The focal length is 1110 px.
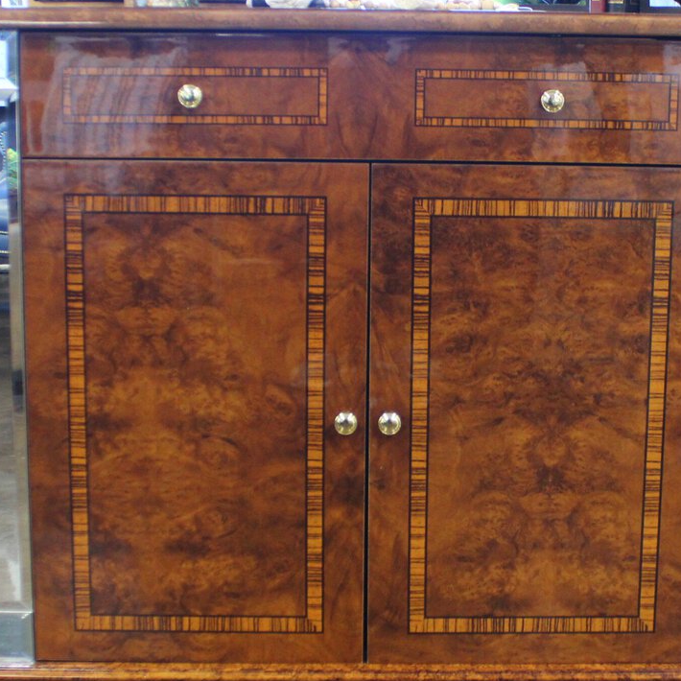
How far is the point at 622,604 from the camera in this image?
4.80ft

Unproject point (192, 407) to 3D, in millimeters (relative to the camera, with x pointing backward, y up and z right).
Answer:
(-1447, -87, -193)

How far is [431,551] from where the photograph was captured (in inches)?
57.3

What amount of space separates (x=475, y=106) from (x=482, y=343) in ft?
0.98

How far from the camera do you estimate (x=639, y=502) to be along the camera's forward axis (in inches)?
57.1

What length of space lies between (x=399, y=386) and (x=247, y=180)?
32 cm

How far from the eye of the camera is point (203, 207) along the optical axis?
141cm

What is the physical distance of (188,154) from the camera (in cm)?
140

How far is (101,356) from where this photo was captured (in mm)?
1442

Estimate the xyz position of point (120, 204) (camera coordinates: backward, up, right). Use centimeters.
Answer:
(-142, 17, -28)

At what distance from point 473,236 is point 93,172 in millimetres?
486

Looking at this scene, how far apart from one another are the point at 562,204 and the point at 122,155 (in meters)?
0.56

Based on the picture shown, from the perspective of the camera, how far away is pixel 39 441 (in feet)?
4.77

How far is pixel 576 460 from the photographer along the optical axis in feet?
4.74

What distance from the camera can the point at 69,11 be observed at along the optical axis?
1358mm

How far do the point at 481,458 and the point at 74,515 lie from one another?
540mm

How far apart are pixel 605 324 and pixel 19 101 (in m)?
0.79

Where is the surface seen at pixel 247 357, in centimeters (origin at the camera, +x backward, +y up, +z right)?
(-144, -2, -12)
